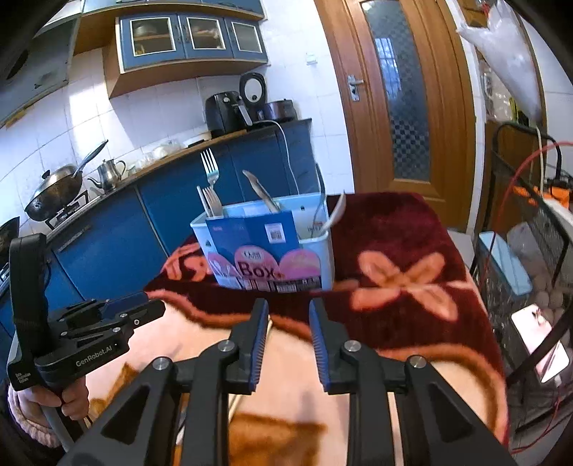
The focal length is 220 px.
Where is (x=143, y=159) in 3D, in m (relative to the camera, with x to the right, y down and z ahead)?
(-0.689, -0.430, 0.825)

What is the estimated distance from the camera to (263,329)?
0.096m

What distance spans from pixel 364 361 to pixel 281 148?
1302mm

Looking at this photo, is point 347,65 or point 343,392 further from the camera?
point 347,65

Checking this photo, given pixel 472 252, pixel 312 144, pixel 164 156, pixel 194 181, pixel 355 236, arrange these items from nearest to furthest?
pixel 355 236, pixel 194 181, pixel 164 156, pixel 472 252, pixel 312 144

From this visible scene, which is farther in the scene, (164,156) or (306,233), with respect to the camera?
(164,156)

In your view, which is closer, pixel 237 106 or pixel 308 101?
pixel 237 106

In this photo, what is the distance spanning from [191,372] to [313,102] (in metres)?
1.613

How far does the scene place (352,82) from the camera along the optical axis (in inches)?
40.25

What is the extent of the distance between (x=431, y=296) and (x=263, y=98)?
5.520ft

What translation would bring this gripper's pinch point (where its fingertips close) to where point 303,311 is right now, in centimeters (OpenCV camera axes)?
(1.9, 4.0, 13.1)

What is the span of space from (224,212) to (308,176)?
1280 mm

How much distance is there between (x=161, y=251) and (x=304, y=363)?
2.412 feet

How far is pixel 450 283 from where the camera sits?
0.778ft

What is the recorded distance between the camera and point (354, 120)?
118.4cm

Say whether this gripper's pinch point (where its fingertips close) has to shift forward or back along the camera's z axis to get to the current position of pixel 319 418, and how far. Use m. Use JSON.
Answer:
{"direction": "forward", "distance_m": 0.020}

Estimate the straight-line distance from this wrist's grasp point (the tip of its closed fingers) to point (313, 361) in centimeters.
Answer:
10.9

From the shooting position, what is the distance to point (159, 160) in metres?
0.888

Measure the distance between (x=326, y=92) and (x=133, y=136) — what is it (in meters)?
1.232

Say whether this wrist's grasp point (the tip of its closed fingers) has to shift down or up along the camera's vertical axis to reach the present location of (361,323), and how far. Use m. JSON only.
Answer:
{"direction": "down", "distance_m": 0.046}

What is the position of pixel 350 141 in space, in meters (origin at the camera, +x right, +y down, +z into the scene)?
(0.417, -0.710, 1.281)

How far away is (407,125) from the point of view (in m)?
1.028

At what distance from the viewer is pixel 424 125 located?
966 mm

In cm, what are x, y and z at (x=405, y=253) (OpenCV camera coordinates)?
(18.0, 0.7, 30.1)

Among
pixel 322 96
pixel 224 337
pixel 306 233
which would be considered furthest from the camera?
pixel 322 96

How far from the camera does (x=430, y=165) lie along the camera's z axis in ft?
3.547

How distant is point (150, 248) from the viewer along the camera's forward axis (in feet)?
2.279
